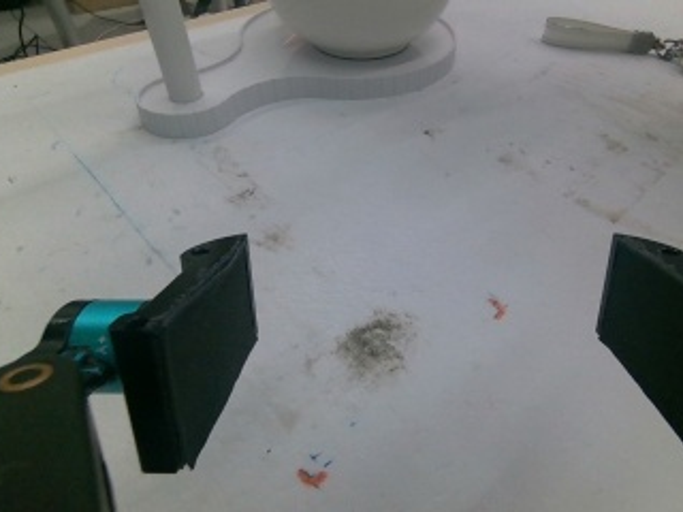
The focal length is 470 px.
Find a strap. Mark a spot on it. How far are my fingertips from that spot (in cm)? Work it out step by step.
Where the fingertips would meet: pixel (426, 286), depth ≈ 11.4 cm
Strap: pixel (570, 33), depth ≈ 39.4 cm
Forward = object depth - fingertip depth = 39.4 - 11.4 = 28.0 cm
Right of the fingertips ≈ 14.8 cm
Down from the fingertips ≈ -19.9 cm
Distance = √(forward² + right² + down²) = √(28.0² + 14.8² + (-19.9)²) = 37.4 cm
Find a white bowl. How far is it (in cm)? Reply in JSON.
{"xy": [357, 28], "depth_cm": 29.8}
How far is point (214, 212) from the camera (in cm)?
23.3
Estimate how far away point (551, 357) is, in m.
0.18
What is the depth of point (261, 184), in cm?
25.0
